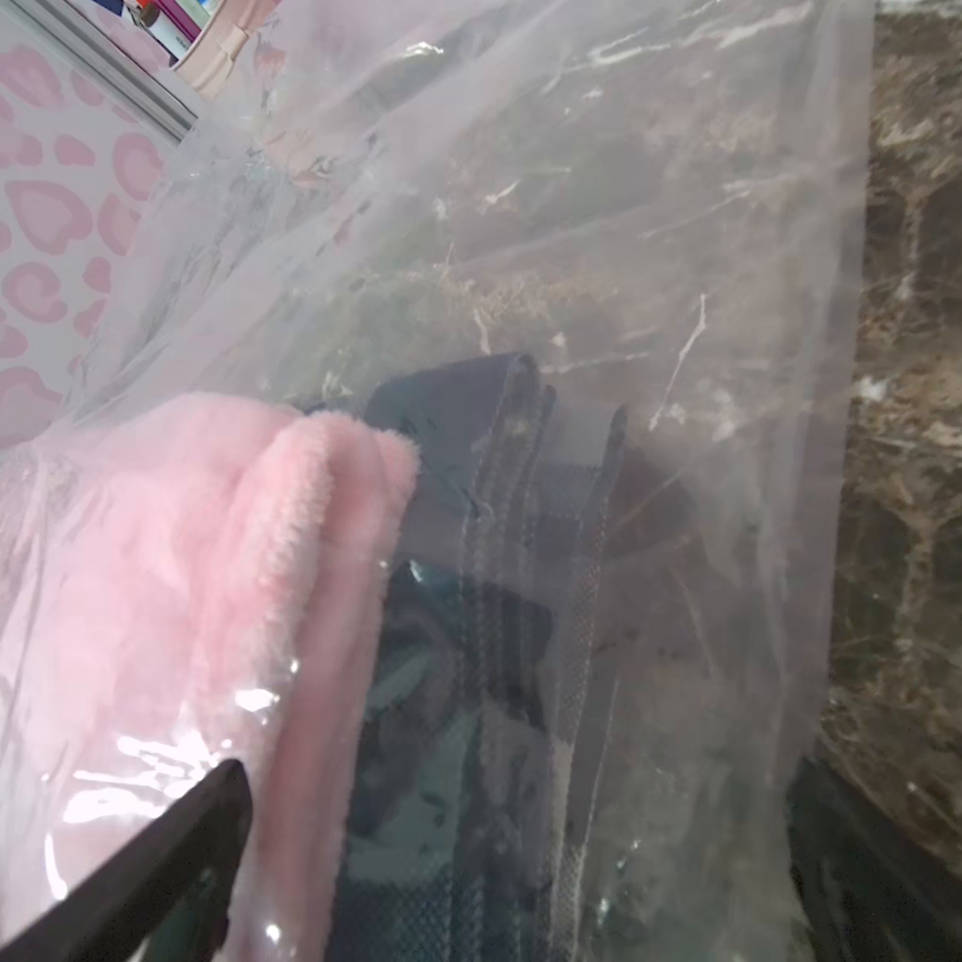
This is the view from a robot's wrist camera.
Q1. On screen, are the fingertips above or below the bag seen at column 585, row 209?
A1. below

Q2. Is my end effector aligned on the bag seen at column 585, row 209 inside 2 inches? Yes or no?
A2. no

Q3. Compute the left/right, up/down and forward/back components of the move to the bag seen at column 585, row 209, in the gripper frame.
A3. right: 1.3 inches, then up: 3.2 inches, then forward: 9.1 inches

